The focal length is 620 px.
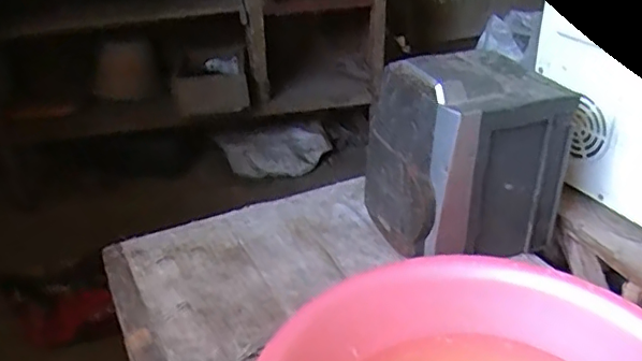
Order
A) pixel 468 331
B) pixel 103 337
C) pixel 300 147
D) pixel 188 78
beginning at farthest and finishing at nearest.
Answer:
pixel 300 147 → pixel 188 78 → pixel 103 337 → pixel 468 331

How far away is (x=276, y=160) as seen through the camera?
88.09 inches

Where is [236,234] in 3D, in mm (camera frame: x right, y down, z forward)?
(-129, 83, 950)

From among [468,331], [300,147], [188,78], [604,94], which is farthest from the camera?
[300,147]

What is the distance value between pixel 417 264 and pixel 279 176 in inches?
63.71

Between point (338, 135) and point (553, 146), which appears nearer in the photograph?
point (553, 146)

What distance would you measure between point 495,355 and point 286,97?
1626mm

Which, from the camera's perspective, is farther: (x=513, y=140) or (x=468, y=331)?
(x=513, y=140)

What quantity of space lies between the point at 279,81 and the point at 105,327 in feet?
3.32

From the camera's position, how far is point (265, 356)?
60.1cm

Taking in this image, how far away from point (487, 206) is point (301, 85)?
1479 millimetres

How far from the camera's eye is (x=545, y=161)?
0.81 meters

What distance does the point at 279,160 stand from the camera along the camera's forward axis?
7.401 ft

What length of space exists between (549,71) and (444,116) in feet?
0.89

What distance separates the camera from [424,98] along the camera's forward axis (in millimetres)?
758

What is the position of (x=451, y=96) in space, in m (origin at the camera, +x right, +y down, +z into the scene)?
(0.158, -0.102, 0.750)

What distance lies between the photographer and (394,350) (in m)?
0.68

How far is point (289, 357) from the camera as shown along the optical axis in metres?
0.61

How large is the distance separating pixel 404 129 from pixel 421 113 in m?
0.04

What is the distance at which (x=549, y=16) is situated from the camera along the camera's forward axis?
90.3cm

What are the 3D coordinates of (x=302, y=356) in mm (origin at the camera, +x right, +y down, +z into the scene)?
(-19, 176, 623)

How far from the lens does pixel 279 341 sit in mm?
612

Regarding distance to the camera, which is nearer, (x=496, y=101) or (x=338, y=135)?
(x=496, y=101)
